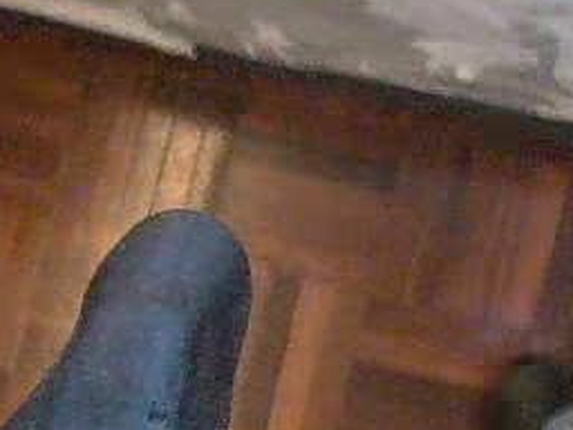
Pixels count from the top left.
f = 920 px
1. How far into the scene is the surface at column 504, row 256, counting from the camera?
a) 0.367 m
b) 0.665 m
b)
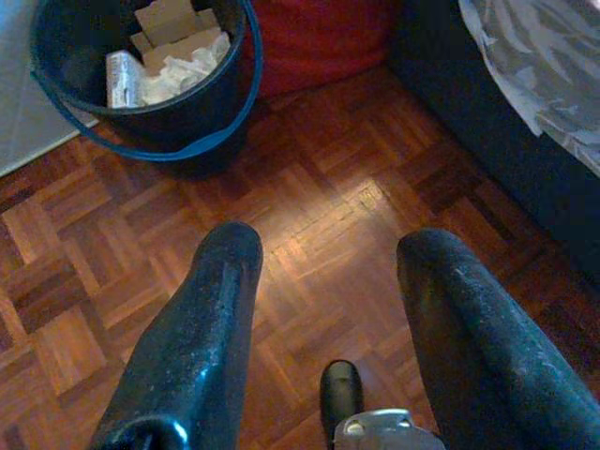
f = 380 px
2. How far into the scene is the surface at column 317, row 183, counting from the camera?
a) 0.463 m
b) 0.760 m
b)
